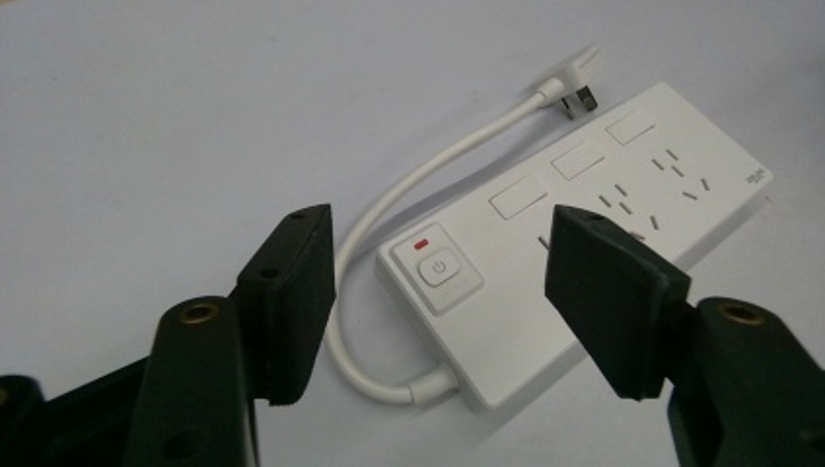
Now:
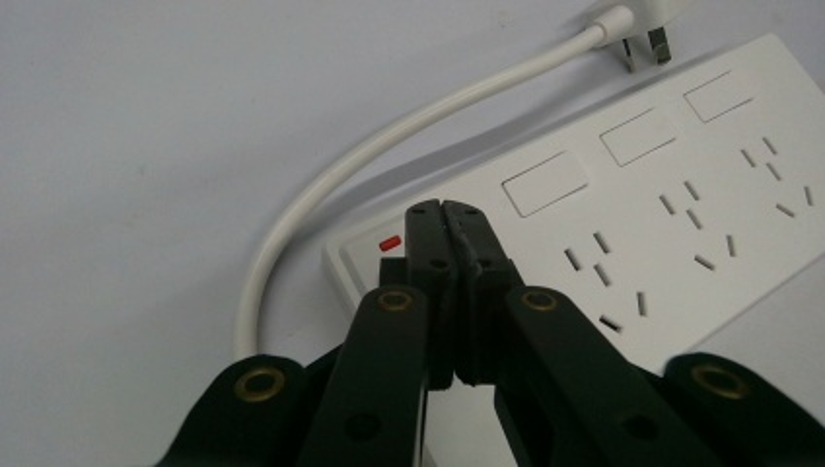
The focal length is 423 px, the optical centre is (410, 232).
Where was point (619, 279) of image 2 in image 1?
hidden
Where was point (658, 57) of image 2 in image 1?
[587, 107]
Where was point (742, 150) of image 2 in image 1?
[652, 160]
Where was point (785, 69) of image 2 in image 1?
[674, 103]
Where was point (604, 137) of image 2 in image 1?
[554, 162]
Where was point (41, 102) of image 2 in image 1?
[179, 188]
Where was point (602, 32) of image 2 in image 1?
[542, 96]
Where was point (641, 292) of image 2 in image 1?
hidden
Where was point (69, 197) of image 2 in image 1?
[203, 246]
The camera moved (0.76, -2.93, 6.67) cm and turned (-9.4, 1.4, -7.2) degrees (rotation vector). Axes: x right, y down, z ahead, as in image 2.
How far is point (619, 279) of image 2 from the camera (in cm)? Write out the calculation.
Match in image 1: hidden, so can't triangulate
Estimated depth ≈ 13.7 cm
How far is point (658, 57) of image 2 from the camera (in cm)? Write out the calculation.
Match in image 1: (587, 107)
Lens distortion: small
With the camera's turn undone = (587, 107) rotated by (9.4, -1.4, 7.2) degrees = (605, 53)
Disparity in x = 605 - 658 = -53 px
Pixels from centre = 605 - 410 = 195 px
Depth = (focal length * move right - pixels from centre * move ahead) / disparity = (423 * 0.76 - 195 * 6.67) / (-53) = (321.48 - 1300.65) / (-53) = -979.17 / (-53) = 18.5 cm
